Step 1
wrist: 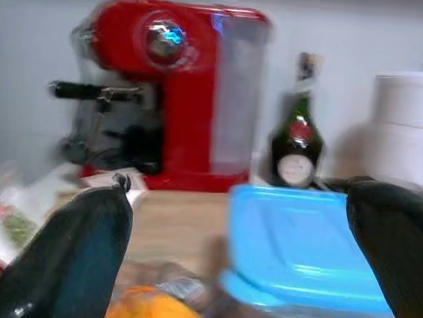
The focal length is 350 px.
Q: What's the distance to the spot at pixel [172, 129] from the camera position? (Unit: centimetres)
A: 47.7cm
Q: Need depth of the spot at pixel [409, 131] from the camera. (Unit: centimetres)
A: 48.2cm
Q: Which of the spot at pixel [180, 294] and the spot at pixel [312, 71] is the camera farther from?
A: the spot at pixel [312, 71]
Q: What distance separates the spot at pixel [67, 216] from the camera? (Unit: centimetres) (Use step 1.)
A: 7.3cm
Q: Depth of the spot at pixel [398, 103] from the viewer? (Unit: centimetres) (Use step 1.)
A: 50.0cm
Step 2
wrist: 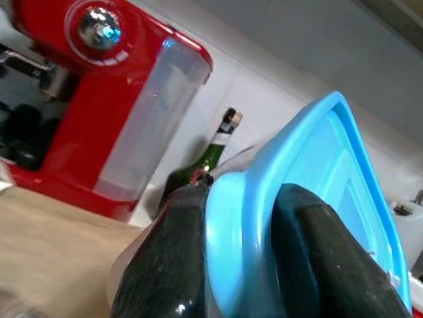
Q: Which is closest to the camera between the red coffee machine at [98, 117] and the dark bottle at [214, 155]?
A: the red coffee machine
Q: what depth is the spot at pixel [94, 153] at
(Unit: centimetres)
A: 42.4cm
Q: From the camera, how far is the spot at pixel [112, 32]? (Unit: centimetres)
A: 39.8cm
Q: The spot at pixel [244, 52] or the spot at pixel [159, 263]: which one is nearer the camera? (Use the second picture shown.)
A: the spot at pixel [159, 263]
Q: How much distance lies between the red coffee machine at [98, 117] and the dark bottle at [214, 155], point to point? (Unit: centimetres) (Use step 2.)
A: 23.7cm
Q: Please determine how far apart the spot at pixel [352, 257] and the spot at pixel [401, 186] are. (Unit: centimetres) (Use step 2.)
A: 94.5cm
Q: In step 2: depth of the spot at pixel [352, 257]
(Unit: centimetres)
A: 6.3cm
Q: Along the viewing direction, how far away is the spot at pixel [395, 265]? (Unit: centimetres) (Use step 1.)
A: 7.9cm
